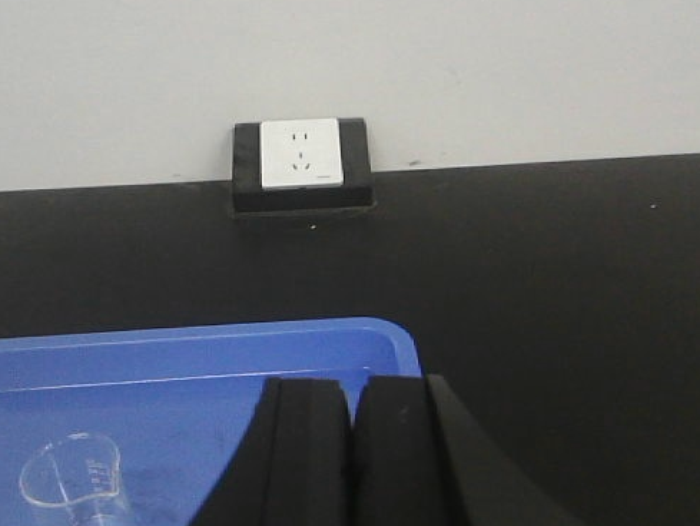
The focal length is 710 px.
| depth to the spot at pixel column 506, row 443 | 18.3 inches |
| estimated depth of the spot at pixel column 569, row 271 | 24.9 inches |
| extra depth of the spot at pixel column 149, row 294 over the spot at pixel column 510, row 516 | 21.3 inches |
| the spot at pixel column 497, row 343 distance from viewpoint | 21.7 inches |
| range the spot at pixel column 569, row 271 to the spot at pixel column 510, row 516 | 22.9 inches |
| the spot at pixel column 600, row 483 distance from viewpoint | 17.1 inches |
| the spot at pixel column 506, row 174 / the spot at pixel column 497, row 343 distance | 12.4 inches |
